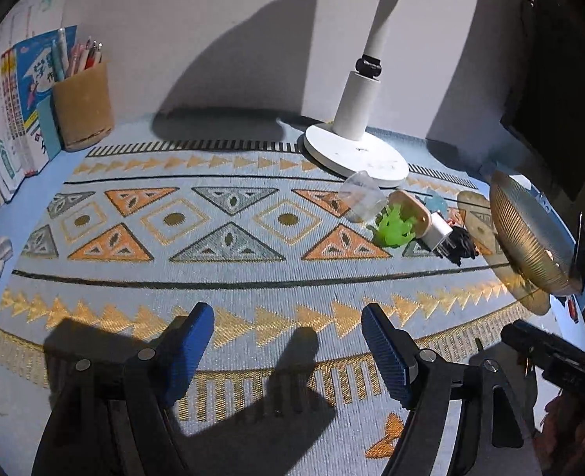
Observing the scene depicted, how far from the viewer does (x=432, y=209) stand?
0.258m

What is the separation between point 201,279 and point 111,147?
0.262 metres

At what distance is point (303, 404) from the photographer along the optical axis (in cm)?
11.3

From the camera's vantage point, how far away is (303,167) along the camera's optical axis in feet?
0.909

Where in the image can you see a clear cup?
(356,200)

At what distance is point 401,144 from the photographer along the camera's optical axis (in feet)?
1.343

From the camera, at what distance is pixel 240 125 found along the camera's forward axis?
0.325 metres

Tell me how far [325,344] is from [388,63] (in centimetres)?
41.9

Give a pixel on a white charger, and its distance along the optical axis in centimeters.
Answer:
[438, 233], 21.1 centimeters

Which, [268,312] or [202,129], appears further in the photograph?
[202,129]

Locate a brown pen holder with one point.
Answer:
(83, 107)

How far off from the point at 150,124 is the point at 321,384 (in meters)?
0.400

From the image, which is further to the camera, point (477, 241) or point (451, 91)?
point (451, 91)

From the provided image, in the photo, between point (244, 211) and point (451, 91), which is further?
point (451, 91)

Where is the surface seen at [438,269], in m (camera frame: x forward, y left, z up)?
(0.209, -0.147, -0.031)

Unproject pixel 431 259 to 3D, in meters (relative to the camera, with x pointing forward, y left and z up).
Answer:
(0.216, -0.143, -0.021)

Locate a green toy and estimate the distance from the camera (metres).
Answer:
(393, 229), 0.209 metres

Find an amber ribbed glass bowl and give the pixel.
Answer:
[523, 231]

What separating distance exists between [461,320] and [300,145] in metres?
0.287

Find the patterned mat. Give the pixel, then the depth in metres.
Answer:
[229,234], 0.187 metres

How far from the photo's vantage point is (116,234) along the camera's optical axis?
162 mm

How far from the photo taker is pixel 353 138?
1.068 feet

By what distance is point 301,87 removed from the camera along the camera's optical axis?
332 mm
